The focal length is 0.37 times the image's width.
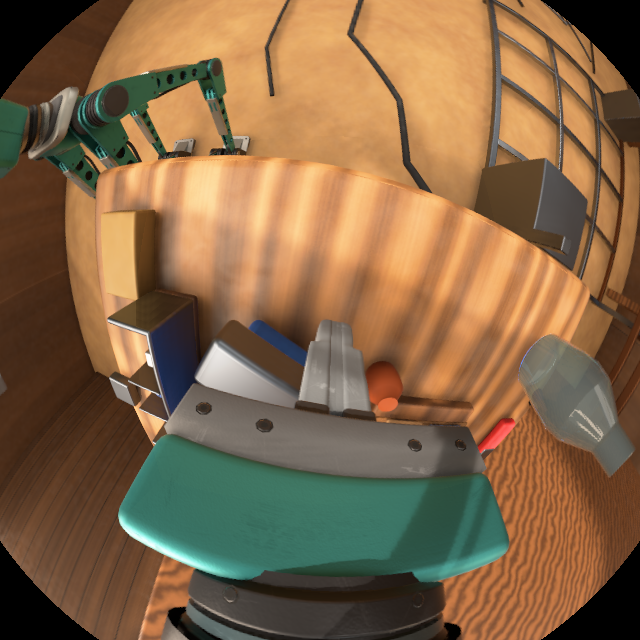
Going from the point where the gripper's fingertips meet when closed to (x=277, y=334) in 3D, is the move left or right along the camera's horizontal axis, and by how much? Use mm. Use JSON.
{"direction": "left", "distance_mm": 47}

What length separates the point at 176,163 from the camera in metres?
0.157

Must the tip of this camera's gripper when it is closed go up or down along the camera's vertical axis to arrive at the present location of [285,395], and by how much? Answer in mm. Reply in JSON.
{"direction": "down", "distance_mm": 37}

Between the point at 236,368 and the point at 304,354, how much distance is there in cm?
8.6

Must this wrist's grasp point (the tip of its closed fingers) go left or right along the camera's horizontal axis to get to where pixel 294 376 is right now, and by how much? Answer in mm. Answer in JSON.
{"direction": "left", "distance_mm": 26}

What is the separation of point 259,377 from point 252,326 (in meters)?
0.068

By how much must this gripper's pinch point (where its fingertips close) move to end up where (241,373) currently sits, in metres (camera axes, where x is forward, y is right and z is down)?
(-0.008, -0.059, 0.022)

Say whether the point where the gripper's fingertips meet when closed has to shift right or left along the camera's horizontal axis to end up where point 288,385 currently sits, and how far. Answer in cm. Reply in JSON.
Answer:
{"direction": "left", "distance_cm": 2.9}

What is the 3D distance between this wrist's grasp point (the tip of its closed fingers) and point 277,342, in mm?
69

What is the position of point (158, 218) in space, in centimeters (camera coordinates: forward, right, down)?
(17.9, -16.1, -10.1)

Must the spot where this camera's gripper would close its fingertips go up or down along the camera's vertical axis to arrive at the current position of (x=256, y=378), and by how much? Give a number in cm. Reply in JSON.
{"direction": "down", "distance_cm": 2.5}

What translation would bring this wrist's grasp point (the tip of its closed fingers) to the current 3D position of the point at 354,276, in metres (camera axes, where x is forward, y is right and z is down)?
(0.044, 0.022, -0.050)

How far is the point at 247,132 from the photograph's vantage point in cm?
72.8

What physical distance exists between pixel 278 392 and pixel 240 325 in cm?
5.4

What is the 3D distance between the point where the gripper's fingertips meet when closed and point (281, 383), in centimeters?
4.4

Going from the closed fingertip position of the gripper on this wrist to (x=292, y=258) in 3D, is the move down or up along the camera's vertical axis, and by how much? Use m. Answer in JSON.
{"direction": "up", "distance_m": 0.065}

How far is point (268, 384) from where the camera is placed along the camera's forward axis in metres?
0.147

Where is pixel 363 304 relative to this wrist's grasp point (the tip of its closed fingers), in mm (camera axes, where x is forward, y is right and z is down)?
(54, 31, -27)

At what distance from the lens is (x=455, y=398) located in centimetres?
25.2

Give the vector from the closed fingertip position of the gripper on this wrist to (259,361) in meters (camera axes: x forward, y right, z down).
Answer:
(-0.005, -0.047, 0.014)
